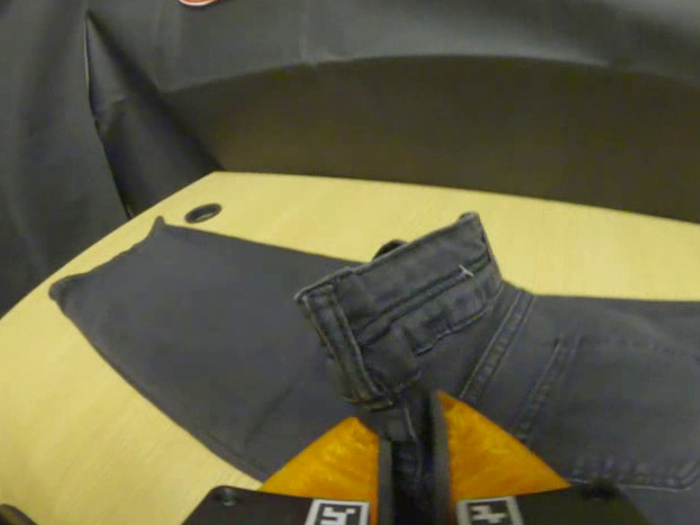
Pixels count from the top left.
**Question:** How far does the camera sit from point (598, 363)? Answer in m. Tell me briefly.
**Answer:** Maybe 0.16 m.

**Question:** Report the depth value at point (555, 445). Answer in m. Tell me briefly.
**Answer:** Looks like 0.13 m.

**Question:** Point (273, 134) is how far from the camera? Answer in m. Tell me briefly.
**Answer:** Close to 0.47 m.

**Question:** which one closer to camera, point (503, 30) or point (699, 331)? Tell me briefly.
**Answer:** That's point (699, 331).

**Question:** Measure how far point (699, 331) and point (503, 30) are from each other. Answer in m. Tell me briefly.
**Answer:** roughly 0.34 m

**Question:** Find the difference in distance from the camera, point (587, 94) versus point (545, 382). Answer in m. Tell me briefly.
**Answer:** Estimated 0.08 m.

**Question:** What distance separates point (587, 94) from point (273, 134)? Answer in m. Tell me briefly.
**Answer:** It comes to 0.40 m.

